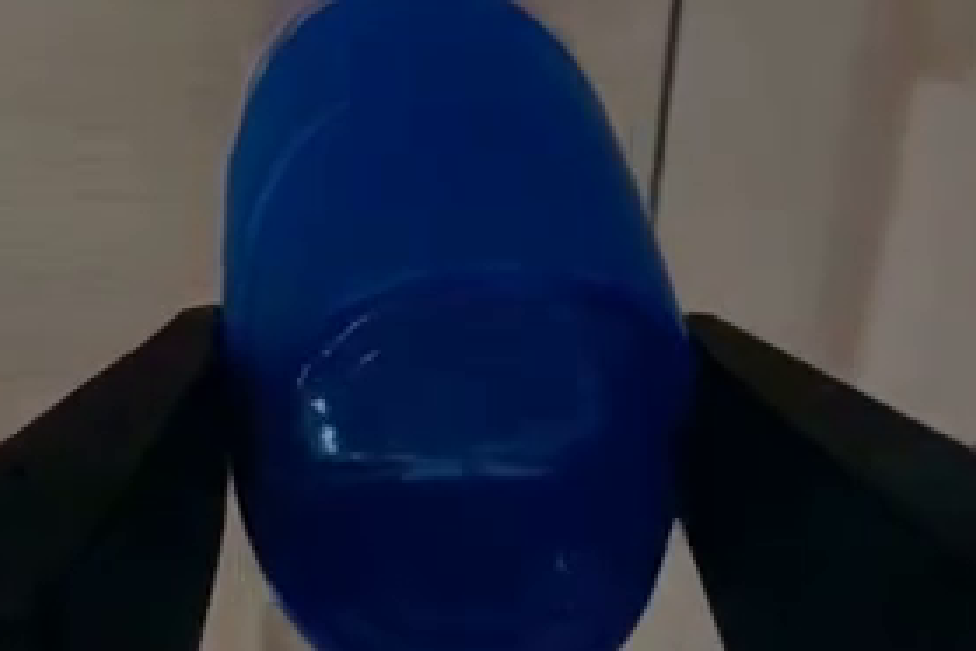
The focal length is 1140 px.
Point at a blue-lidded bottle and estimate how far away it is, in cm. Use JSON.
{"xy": [460, 341], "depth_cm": 8.9}
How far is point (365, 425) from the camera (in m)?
0.089
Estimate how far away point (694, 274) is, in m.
0.263
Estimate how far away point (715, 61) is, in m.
0.251
